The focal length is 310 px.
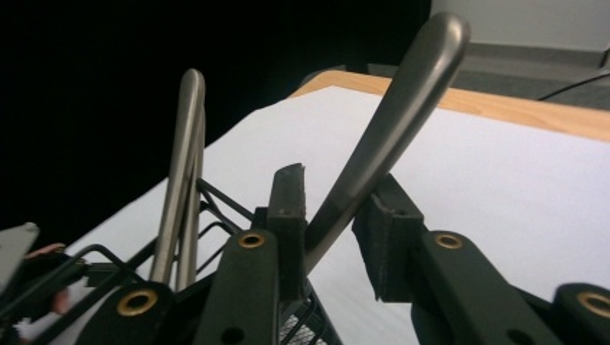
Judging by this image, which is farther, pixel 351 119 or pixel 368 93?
pixel 368 93

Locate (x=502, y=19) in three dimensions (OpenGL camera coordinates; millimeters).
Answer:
(938, 727, -1482)

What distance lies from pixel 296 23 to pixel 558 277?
58.55 inches

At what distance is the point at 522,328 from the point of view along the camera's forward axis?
48mm

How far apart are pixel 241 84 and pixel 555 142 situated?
1219mm

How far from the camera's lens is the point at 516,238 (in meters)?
0.238

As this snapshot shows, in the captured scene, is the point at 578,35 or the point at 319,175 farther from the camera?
the point at 578,35

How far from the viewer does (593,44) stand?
1324mm

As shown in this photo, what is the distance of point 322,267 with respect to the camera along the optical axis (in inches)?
10.48

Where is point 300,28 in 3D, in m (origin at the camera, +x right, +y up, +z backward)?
(-0.021, 0.691, -1.496)

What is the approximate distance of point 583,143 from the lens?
0.284 metres

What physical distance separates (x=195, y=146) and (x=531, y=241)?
0.804 feet

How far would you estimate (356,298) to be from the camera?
23.9cm

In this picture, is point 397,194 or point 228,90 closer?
point 397,194

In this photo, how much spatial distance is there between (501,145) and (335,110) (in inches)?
8.21

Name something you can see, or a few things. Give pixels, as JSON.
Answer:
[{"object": "slanted metal handle", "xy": [388, 123]}]

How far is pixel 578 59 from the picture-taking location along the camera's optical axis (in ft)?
4.499

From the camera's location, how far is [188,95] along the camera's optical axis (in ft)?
0.490
